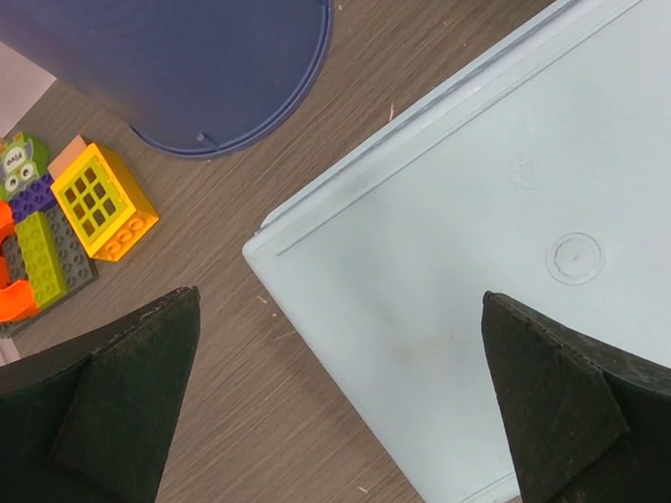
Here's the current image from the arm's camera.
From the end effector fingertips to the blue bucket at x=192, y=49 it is 263 mm.
